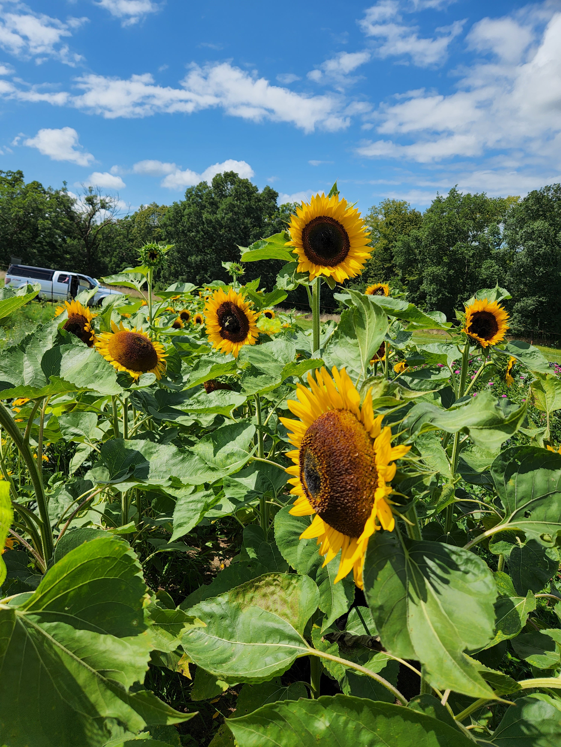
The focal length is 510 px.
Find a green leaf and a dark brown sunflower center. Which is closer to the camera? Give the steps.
Green leaf: pixel (431, 607), depth ~ 55.1 cm
Dark brown sunflower center: pixel (339, 471), depth ~ 61.4 cm
Comparison: 55.1 < 61.4
Closer: green leaf
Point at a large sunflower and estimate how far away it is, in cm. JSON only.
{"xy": [340, 468], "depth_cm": 61.4}
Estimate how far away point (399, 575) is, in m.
0.566
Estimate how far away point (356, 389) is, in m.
0.667
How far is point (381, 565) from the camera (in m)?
0.573
